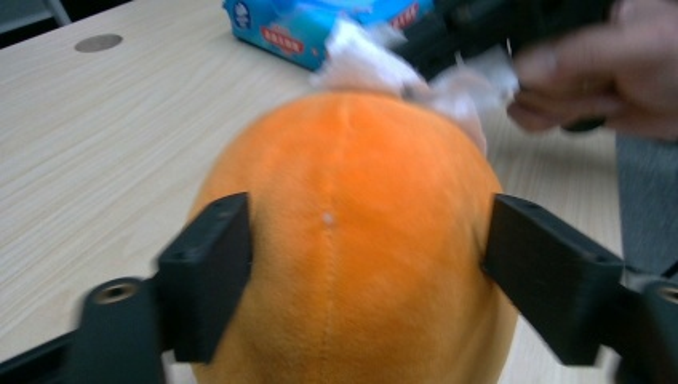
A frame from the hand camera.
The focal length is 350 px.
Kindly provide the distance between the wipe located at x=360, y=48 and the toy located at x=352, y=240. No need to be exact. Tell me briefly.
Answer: roughly 0.08 m
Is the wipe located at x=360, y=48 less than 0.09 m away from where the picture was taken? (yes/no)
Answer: No
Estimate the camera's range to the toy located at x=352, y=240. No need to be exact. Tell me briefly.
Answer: 0.09 m from the camera.
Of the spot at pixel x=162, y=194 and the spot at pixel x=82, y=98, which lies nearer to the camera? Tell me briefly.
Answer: That's the spot at pixel x=162, y=194.
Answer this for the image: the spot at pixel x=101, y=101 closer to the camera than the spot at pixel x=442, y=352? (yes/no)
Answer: No
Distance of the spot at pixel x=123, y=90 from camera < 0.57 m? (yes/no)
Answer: Yes
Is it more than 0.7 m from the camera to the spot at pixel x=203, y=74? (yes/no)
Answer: No
